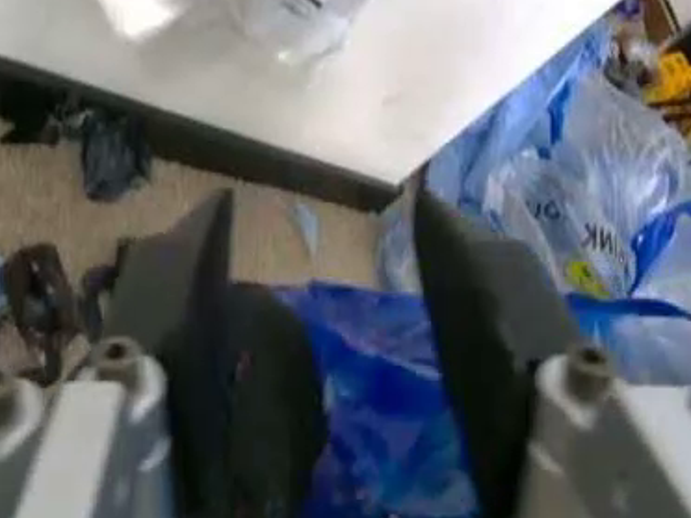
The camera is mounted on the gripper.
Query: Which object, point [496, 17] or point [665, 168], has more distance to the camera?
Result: point [665, 168]
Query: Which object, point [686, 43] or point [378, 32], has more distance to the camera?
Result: point [686, 43]
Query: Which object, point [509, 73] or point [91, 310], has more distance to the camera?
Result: point [509, 73]
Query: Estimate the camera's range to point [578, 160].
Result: 113.3 cm
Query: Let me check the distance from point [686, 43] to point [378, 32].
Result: 465.5 cm
